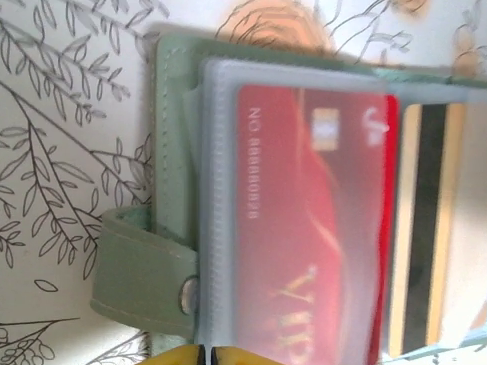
If a sideways scanning beam hits the orange-yellow card at (441,240) after the red card at (308,220), is it travelling toward the left or right?
1) left
2) right

2)

Is the orange-yellow card at (441,240) closer to the image's right edge than to its left edge?
1) no
2) yes

2)

Stretching a string straight from the camera to each, which of the orange-yellow card at (441,240) or the snap strap at (140,284) needs more string?
1) the orange-yellow card
2) the snap strap

1)

Could the gripper sweep through the whole left half of the photo and hit the part of the card holder at (170,130)?
1) yes
2) no

1)

Which statement about distance from the camera is true: the snap strap at (140,284) is nearer or the orange-yellow card at (441,240) is nearer?
1) the orange-yellow card is nearer
2) the snap strap is nearer

2)

If the image were displayed upside down on a monitor, which of the red card at (308,220) or the snap strap at (140,284) would a viewer see further down the screen?
1) the snap strap
2) the red card

2)

